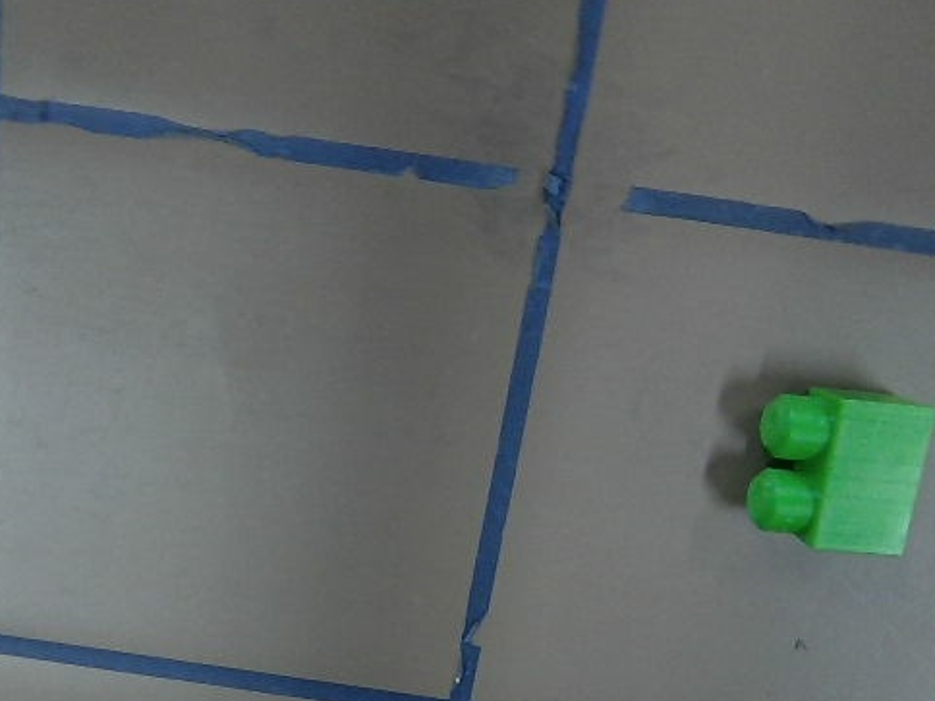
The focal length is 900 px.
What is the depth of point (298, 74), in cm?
36.2
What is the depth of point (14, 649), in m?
0.427
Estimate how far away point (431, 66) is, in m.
0.359
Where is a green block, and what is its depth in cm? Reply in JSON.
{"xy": [856, 447], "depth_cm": 35.4}
